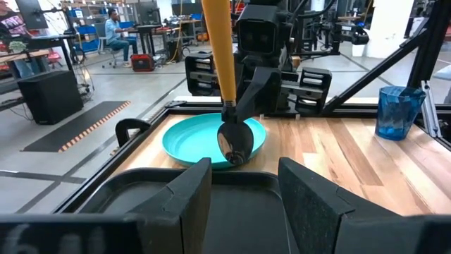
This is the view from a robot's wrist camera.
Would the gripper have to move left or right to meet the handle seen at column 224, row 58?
left
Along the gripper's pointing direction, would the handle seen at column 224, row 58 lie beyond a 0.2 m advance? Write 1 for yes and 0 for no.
0
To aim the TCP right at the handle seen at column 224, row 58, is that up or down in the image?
up
